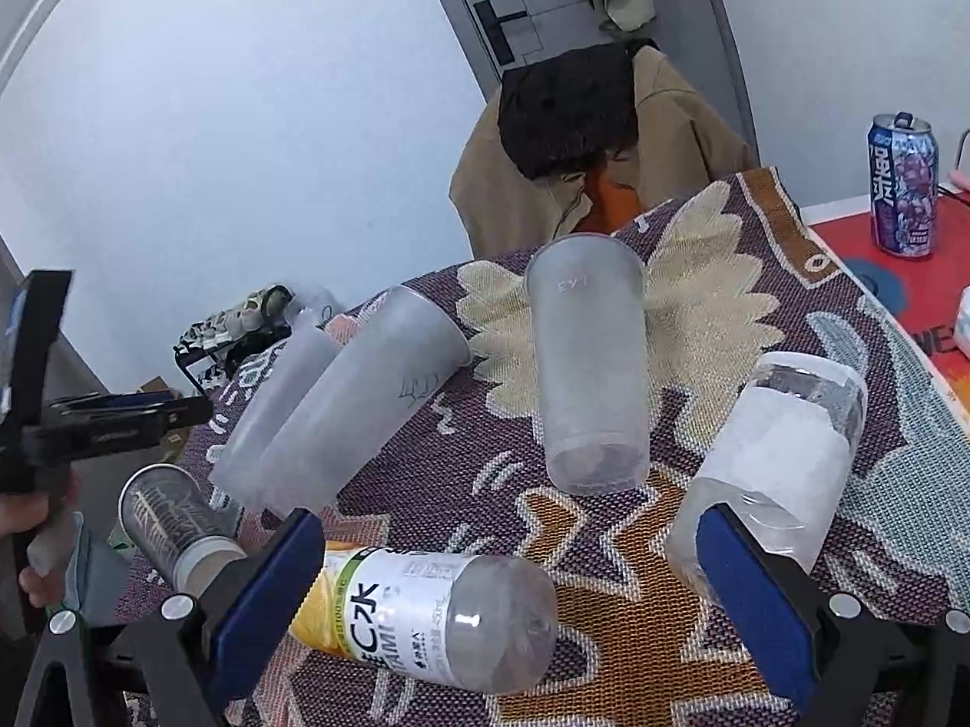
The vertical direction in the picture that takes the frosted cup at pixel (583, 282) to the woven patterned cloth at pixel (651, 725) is down.
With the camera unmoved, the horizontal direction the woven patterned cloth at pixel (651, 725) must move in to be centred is left.
